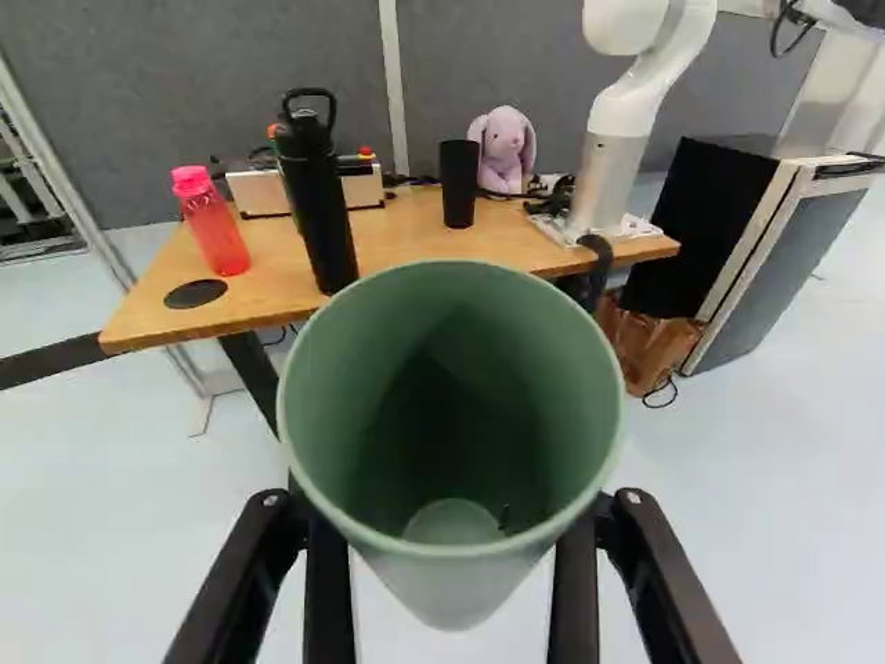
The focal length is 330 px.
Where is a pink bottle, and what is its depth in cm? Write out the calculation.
Position in the image: (203, 208)
Endpoints: (191, 229), (228, 210)
Size in the image = √((228 − 191)² + (229 − 210)²) = 42 px
True size ≈ 6.2 cm
Distance from the camera = focal length × true size ÷ size in the image = 330 × 6.2 ÷ 42 = 48.7 cm
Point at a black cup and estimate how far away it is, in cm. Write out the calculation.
Position in the image: (459, 155)
Endpoints: (441, 183), (476, 183)
Size in the image = 476 − 441 = 35 px
True size ≈ 7.4 cm
Distance from the camera = focal length × true size ÷ size in the image = 330 × 7.4 ÷ 35 = 69.8 cm
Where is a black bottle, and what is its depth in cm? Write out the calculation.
Position in the image: (302, 139)
Endpoints: (288, 195), (340, 188)
Size in the image = √((340 − 288)² + (195 − 188)²) = 52 px
True size ≈ 6.7 cm
Distance from the camera = focal length × true size ÷ size in the image = 330 × 6.7 ÷ 52 = 42.5 cm
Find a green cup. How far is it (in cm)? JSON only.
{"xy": [450, 400], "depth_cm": 15.4}
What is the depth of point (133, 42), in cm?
67.6
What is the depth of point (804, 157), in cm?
93.0
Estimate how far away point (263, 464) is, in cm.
105.2
